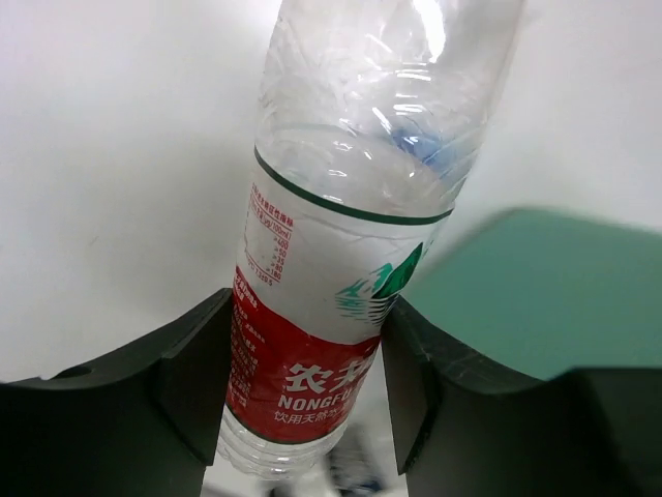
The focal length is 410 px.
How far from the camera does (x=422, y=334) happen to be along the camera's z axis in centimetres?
9.9

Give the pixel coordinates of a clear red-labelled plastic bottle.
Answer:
(331, 311)

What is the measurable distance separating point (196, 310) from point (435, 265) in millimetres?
292

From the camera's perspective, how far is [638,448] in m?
0.031

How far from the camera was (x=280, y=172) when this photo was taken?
101mm

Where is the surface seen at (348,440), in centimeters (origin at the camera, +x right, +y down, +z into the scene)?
(2.5, 18.9, 40.7)

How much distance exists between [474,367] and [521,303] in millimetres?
206

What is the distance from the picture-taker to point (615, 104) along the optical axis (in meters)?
0.370

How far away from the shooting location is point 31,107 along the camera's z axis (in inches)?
11.24

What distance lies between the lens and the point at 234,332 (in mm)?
133

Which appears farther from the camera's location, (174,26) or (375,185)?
(174,26)

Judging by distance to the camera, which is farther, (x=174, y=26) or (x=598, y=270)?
(x=174, y=26)

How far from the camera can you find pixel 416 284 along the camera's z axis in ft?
1.197

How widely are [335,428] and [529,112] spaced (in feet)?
1.090

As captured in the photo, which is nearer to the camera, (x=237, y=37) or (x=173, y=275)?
(x=237, y=37)

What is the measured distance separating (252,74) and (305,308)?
0.252 m

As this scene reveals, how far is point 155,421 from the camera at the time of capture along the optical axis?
0.253 ft

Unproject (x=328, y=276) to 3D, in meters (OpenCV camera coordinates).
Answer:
(0.001, 0.006, 0.103)
